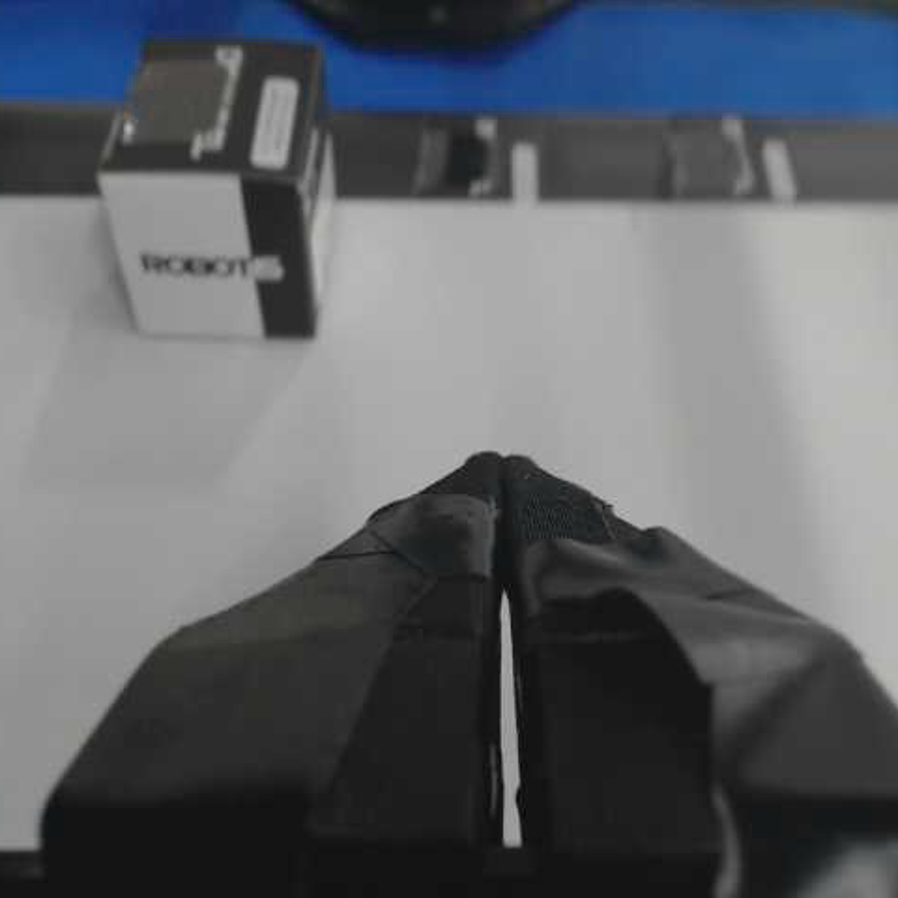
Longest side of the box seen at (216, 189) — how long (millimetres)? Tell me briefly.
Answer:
The true length of the box seen at (216, 189), not its pixel size, is 77 millimetres.
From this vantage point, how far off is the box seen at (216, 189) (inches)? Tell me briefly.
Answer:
The distance between the lens and the box seen at (216, 189) is 11.0 inches.
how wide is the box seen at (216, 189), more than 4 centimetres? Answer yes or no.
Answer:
yes
